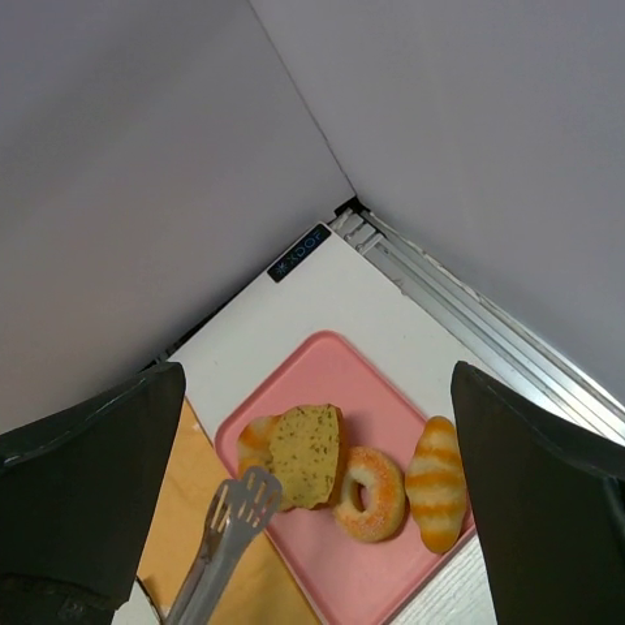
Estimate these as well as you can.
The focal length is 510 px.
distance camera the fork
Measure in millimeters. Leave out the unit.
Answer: 432
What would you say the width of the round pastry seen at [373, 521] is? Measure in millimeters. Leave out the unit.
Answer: 68
